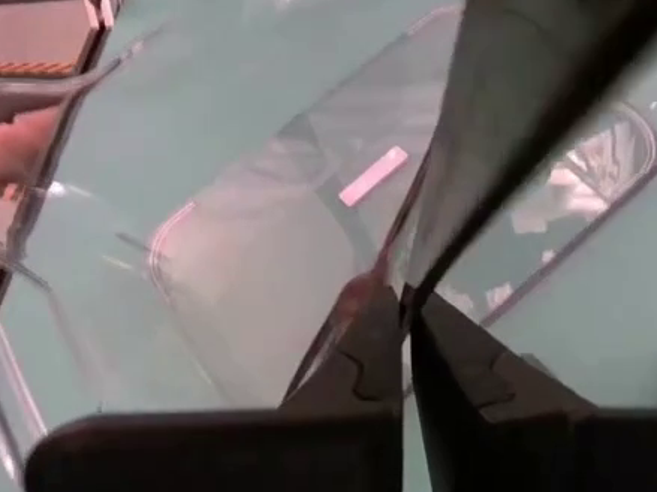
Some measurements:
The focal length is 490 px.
estimated 3D distance, the spot at pixel (14, 216) to the spot at pixel (370, 117) (cm)	21.5
the spot at pixel (101, 269) observed depth (cm)	26.1
point-to-point distance the spot at pixel (205, 423)–the spot at pixel (9, 44) (cm)	210.9
excess range of the spot at pixel (20, 35) relative to the spot at pixel (205, 423) (cm)	167.8
depth at the spot at pixel (9, 44) (cm)	170.8
straight-line distance the spot at pixel (20, 35) to the spot at pixel (101, 269) (cm)	188.2
nearer item, the spot at pixel (379, 313) vs the spot at pixel (370, 117)	spot at pixel (379, 313)
